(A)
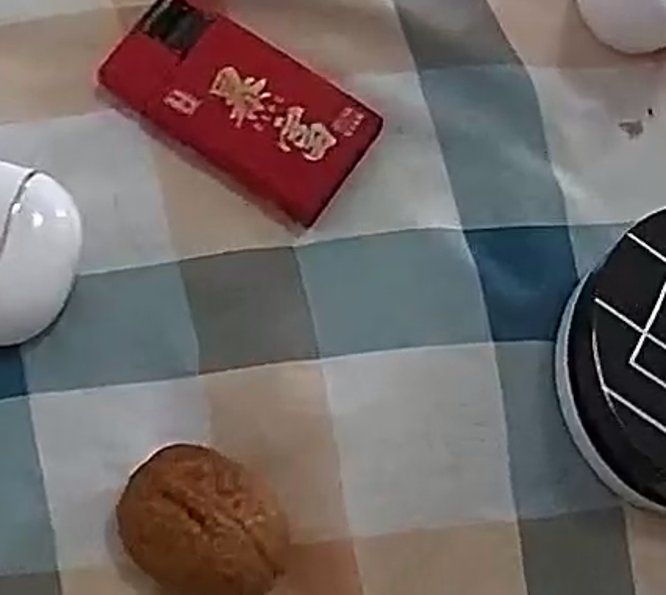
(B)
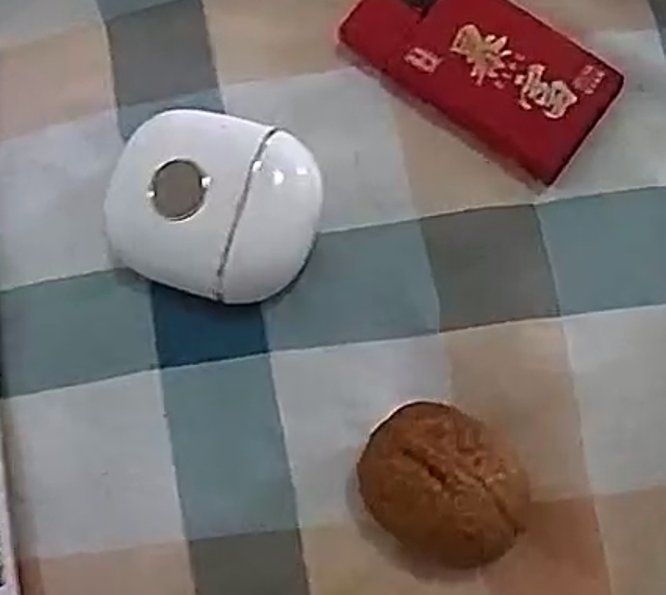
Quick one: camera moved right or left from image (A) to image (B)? left
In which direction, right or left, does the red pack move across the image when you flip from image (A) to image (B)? right
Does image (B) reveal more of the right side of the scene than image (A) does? no
